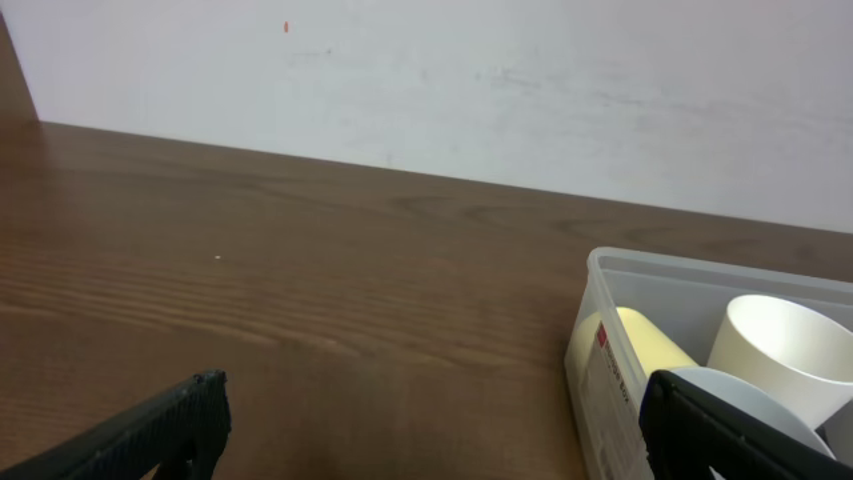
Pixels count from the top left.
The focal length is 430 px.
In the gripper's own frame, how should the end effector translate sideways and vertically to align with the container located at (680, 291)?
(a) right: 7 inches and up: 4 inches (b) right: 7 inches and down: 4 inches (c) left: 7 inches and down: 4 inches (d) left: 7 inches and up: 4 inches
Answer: b
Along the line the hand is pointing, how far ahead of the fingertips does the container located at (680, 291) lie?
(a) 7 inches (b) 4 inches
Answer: a
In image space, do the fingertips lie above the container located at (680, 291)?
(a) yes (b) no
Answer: b
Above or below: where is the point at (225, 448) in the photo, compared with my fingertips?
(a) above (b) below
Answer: b
